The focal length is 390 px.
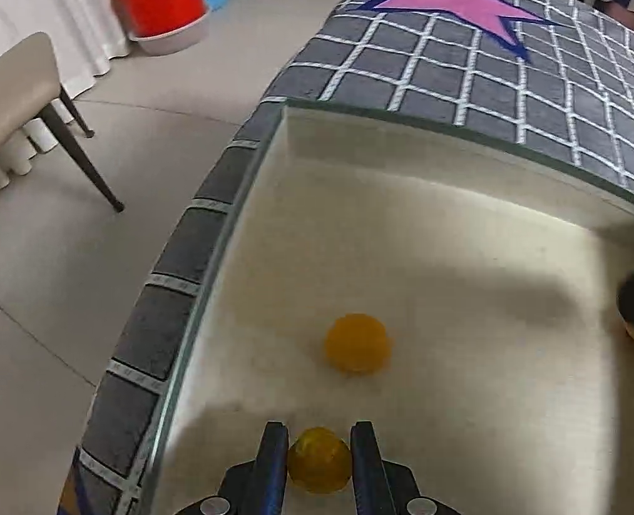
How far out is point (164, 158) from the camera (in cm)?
97.5

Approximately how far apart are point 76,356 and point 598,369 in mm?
884

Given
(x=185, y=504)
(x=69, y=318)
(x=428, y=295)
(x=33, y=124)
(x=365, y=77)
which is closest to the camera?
(x=185, y=504)

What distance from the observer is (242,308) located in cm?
14.9

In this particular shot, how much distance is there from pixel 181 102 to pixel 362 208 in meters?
1.136

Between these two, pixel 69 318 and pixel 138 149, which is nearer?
pixel 69 318

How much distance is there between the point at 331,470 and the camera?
0.104 m

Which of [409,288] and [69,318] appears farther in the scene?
[69,318]

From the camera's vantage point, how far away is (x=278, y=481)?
0.279 ft

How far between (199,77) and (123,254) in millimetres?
692

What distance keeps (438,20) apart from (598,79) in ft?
0.510

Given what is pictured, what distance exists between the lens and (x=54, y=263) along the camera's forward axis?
0.833 meters

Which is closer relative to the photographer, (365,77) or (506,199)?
(506,199)

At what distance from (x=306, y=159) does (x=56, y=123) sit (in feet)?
2.324

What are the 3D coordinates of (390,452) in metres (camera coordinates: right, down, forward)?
(0.026, 0.067, 0.120)

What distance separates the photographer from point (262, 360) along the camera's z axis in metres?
0.139

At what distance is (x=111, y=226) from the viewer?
872mm

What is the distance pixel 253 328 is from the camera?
0.145 metres

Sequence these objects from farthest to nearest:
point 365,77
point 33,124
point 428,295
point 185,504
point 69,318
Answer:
point 33,124
point 69,318
point 365,77
point 428,295
point 185,504

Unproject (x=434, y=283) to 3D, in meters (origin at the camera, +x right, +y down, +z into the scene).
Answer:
(0.048, 0.010, 0.154)

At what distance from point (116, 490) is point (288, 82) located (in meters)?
0.240

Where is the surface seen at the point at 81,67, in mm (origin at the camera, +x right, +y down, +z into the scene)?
(-881, -780, 1156)

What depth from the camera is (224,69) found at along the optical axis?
1180 mm
